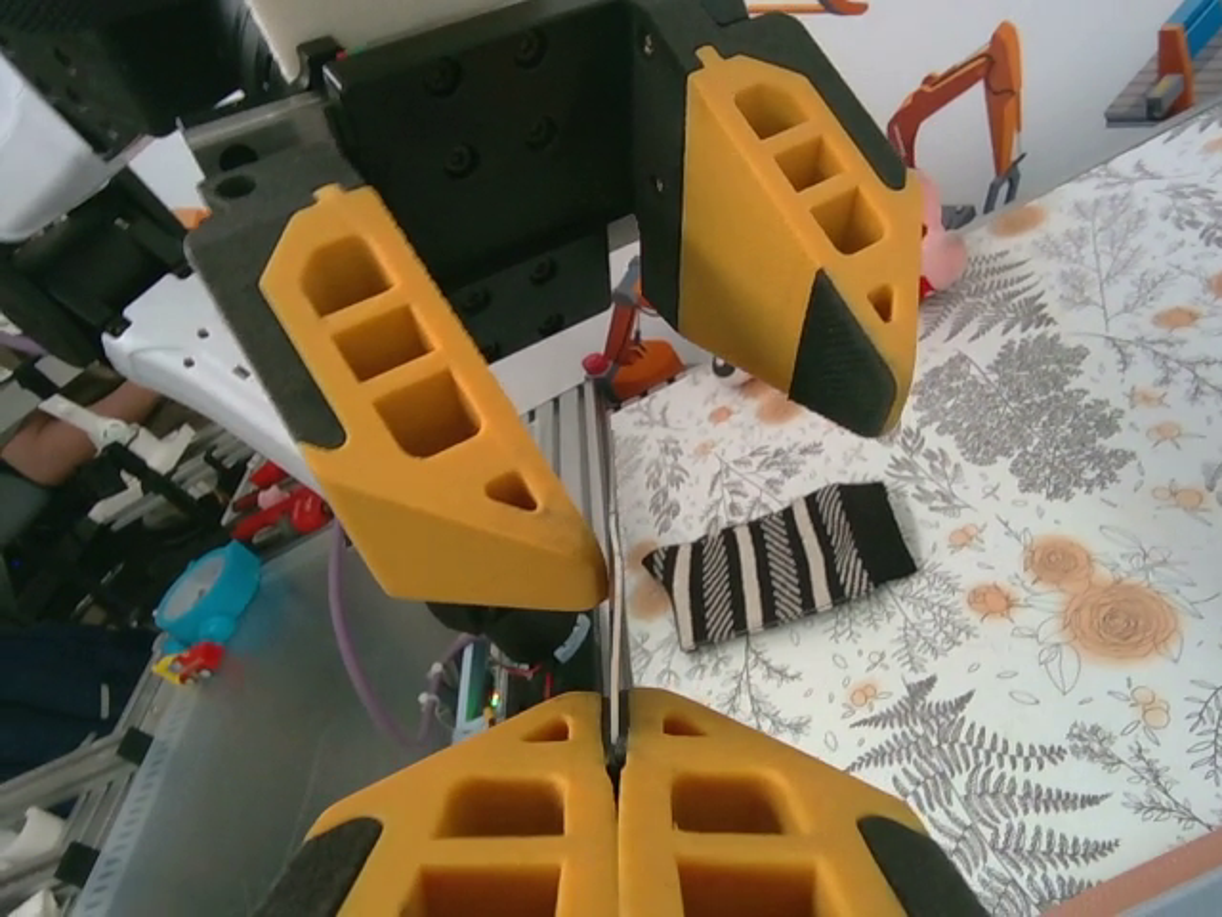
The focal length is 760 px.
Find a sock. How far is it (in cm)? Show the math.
Position in the image: (785, 560)
Endpoints: (671, 605), (899, 521)
Size in pixels = sqrt((899 - 671)**2 + (605 - 521)**2) = 243 px
True size ~ 14.6 cm
Distance = focal length * true size / size in pixels = 760 * 14.6 / 243 = 45.7 cm
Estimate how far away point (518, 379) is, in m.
0.770
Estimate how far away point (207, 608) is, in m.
0.788
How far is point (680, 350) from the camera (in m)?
0.757
